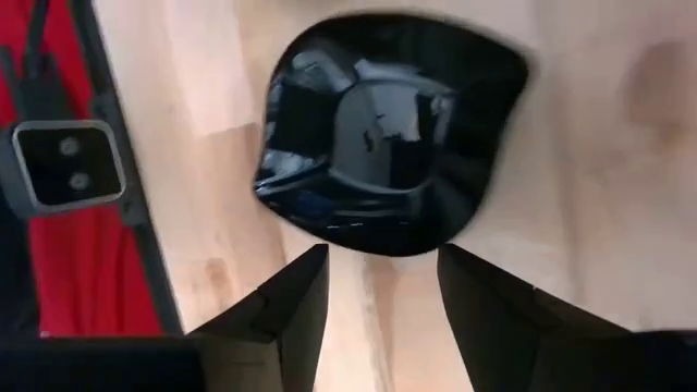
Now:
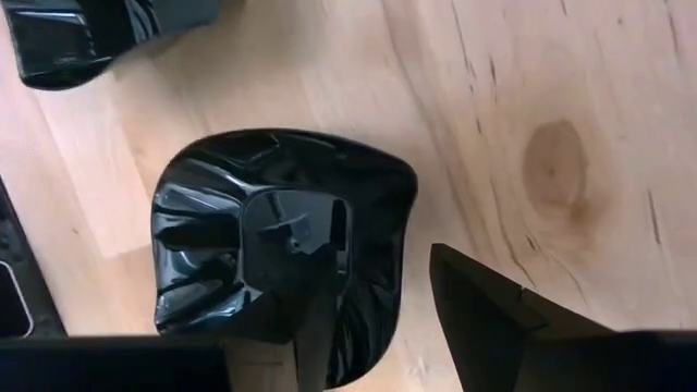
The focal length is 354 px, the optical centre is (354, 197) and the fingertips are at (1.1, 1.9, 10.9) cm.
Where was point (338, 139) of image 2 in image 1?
[461, 28]
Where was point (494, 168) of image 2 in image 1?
[599, 83]
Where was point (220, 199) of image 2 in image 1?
[334, 80]
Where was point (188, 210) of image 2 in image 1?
[304, 86]
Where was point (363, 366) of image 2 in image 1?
[435, 242]
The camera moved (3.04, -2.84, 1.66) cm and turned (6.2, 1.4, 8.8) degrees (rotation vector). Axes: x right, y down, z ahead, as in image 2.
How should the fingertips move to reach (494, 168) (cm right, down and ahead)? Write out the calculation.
In image 1: (599, 83)
Lens distortion: small
With the camera's turn undone = (599, 83) rotated by (-6.2, -1.4, -8.8) degrees = (562, 92)
Parallax in y = 92 − 168 = -76 px
Pixels from centre = 92 − 197 = -105 px
Depth = (focal length × move down − pixels from centre × move ahead) ÷ parallax = (354 × (-2.84) − (-105) × 1.66) ÷ (-76) = (-1005.36 − (-174.3)) ÷ (-76) = -831.06 ÷ (-76) = 10.9 cm
Right of the camera = (x − centre x) × depth ÷ focal length = (494 − 354) × 10.9 ÷ 354 = 4.3 cm
Down from the camera = (y − centre y) × depth ÷ focal length = (168 − 197) × 10.9 ÷ 354 = -0.9 cm
From the fingertips = (right, down, depth) − fingertips = (4.3, -0.9, 10.9) − (1.1, 1.9, 10.9) = (3.2, -2.8, 0.0) cm
Between the fingers? no
